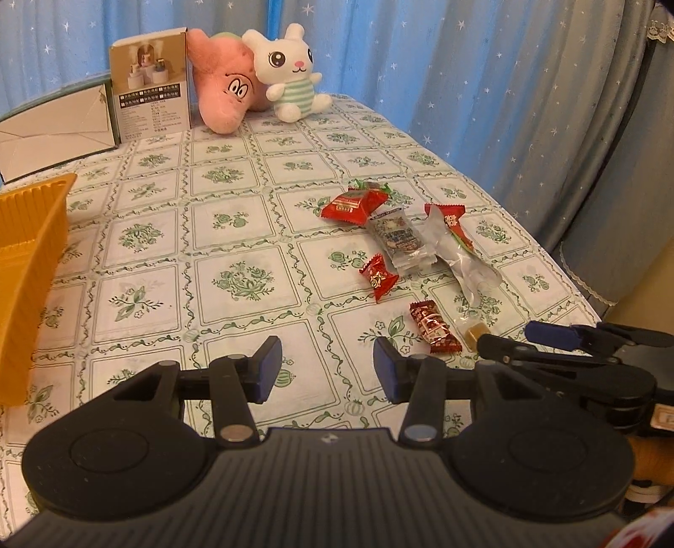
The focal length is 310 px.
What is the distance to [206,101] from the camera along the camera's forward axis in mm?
443

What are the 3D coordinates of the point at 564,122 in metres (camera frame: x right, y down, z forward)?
(0.796, -0.486, 0.756)

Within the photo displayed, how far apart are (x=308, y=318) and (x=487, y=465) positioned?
206 mm

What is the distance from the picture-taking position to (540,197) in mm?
957

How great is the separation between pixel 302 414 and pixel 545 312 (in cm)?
26.8

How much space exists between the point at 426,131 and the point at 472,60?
0.266 m

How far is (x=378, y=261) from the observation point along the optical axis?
0.270m

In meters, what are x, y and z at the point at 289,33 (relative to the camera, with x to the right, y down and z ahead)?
(-0.074, -0.427, 0.458)

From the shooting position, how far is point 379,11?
0.589m

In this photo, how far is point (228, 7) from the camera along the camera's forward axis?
0.478 meters

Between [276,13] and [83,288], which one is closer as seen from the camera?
[83,288]

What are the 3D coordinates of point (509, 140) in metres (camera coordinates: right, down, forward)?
(0.628, -0.439, 0.901)

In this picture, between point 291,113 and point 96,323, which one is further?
point 291,113

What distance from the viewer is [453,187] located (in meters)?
0.425

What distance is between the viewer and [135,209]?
0.312 meters

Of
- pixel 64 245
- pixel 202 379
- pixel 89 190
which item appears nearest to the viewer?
pixel 202 379

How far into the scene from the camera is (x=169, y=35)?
0.346 metres

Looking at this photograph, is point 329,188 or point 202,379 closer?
point 202,379

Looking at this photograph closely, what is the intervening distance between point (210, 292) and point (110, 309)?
0.095m

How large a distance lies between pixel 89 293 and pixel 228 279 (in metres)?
0.140

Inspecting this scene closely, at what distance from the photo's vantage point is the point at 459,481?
1.76 inches

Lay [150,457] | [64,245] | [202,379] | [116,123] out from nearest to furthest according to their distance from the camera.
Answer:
[150,457], [202,379], [64,245], [116,123]

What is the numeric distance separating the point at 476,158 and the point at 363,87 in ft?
1.587
